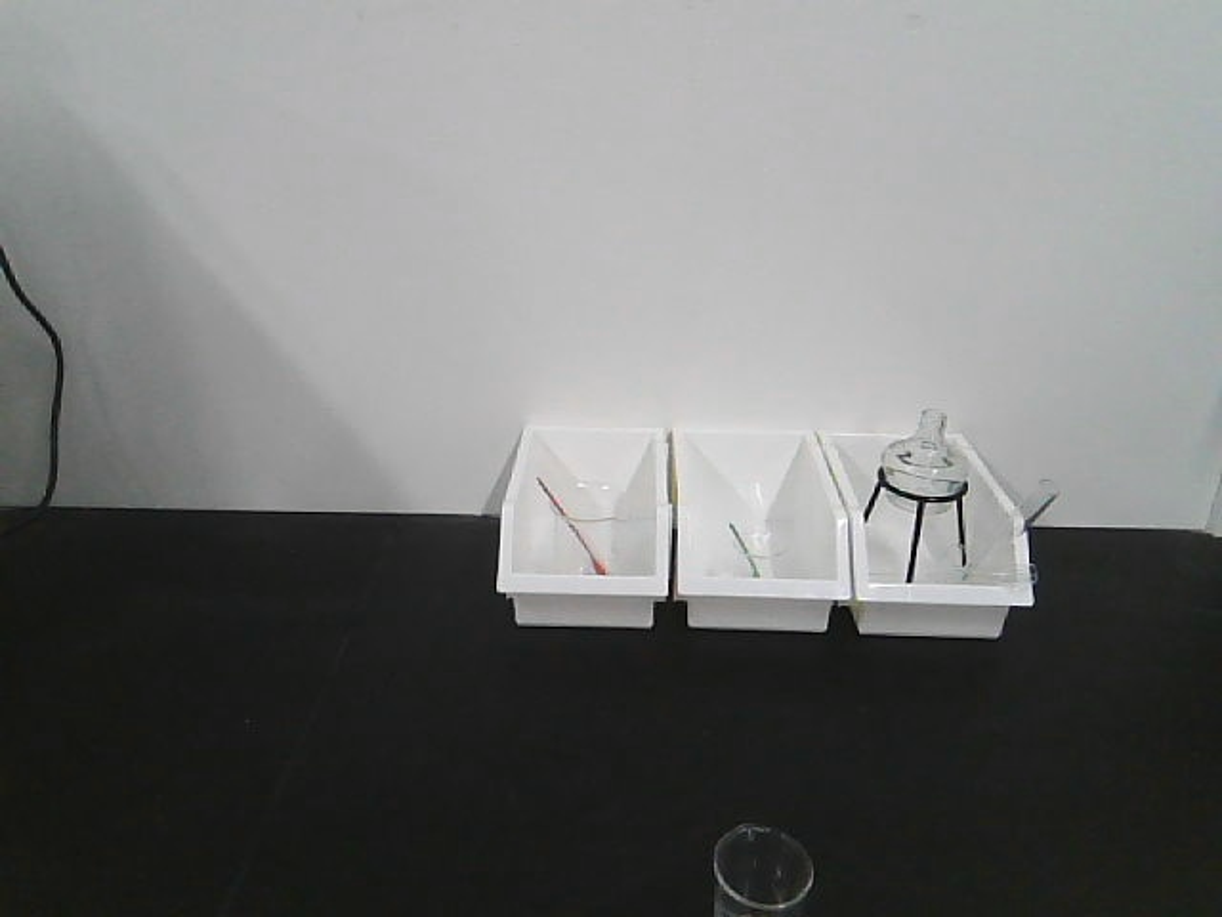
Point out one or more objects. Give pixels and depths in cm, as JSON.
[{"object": "glass beaker in left bin", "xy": [587, 511], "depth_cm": 104.1}, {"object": "round-bottom glass flask", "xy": [923, 470], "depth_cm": 90.1}, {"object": "black wire tripod stand", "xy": [959, 497], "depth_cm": 94.5}, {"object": "small beaker in middle bin", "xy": [751, 549], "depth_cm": 97.9}]
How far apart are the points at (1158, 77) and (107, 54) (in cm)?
97.4
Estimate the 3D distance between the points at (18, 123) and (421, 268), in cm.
40.4
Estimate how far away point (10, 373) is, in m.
1.025
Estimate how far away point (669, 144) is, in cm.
90.6
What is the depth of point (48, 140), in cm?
92.1
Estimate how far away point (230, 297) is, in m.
0.990
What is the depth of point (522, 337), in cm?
98.9
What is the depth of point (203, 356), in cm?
101.8
